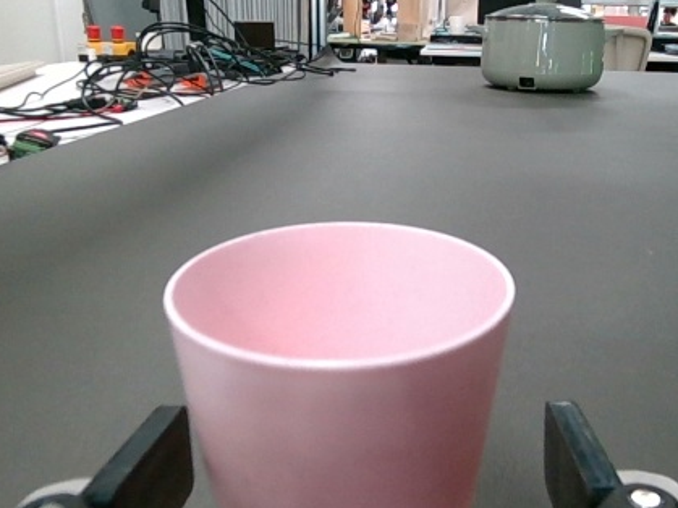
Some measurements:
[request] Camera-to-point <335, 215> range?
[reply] 445 mm
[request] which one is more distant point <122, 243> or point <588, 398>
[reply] Point <122, 243>
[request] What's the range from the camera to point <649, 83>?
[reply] 1327 mm
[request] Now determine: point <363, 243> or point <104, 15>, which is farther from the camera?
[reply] Point <104, 15>
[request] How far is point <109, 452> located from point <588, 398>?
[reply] 166 mm
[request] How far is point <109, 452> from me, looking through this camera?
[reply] 213 mm
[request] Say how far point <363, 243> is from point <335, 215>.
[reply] 277 mm
